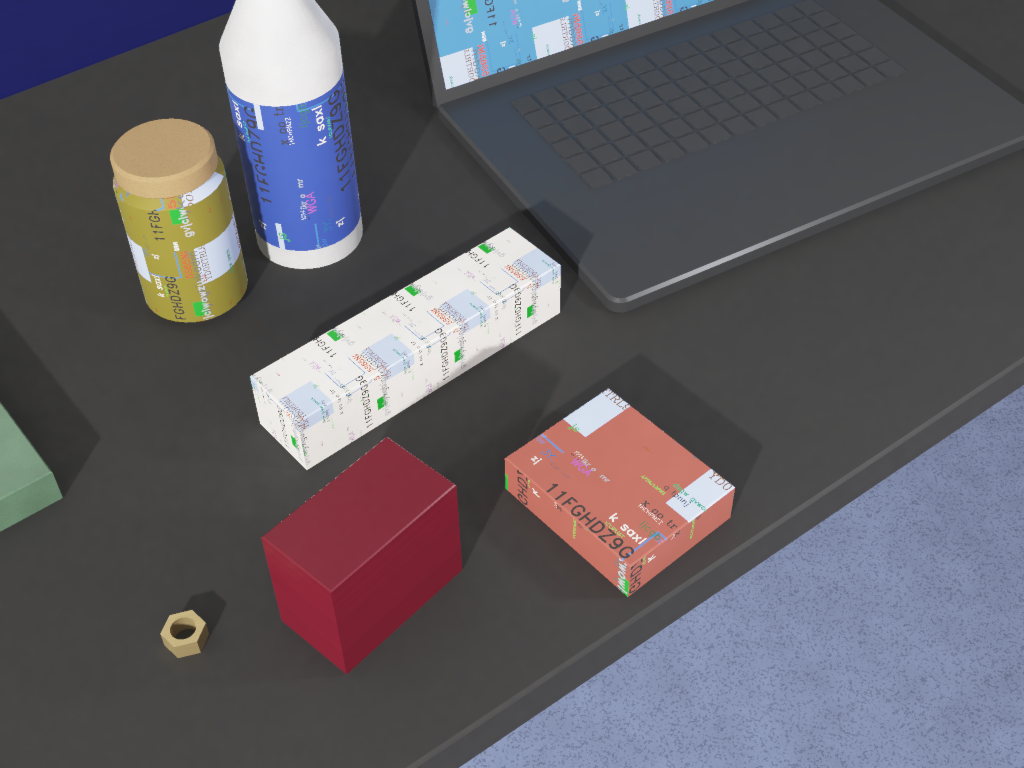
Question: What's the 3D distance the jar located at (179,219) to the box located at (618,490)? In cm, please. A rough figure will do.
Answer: around 29 cm

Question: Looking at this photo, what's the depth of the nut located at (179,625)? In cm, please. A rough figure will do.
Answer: around 69 cm

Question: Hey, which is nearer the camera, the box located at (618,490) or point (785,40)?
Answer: the box located at (618,490)

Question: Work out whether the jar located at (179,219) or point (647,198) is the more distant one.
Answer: point (647,198)

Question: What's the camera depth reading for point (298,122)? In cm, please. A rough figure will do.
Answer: around 79 cm

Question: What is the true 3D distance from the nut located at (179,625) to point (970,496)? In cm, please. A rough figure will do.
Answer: around 143 cm

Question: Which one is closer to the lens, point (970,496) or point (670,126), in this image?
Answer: point (670,126)

